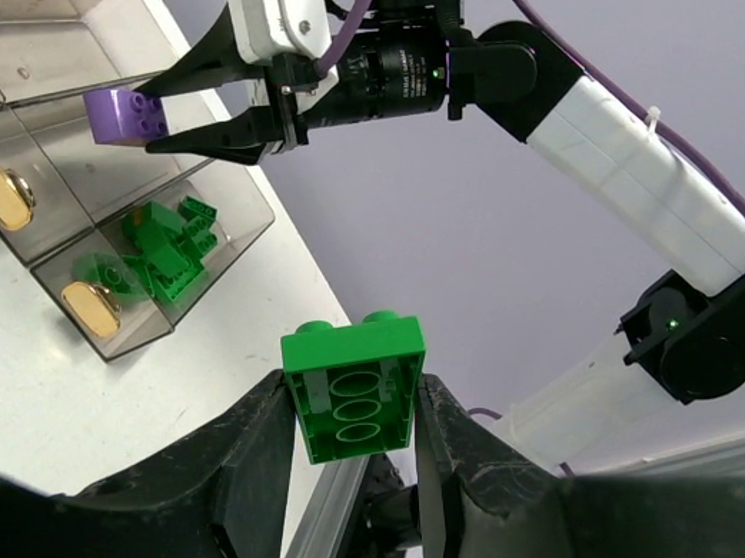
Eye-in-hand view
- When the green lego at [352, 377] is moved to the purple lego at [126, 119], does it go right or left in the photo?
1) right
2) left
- 2)
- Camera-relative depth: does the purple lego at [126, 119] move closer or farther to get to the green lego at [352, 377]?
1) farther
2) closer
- 2)
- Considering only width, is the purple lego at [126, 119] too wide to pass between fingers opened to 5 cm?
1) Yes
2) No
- 2)
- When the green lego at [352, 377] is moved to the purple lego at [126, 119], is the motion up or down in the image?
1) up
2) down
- 1)
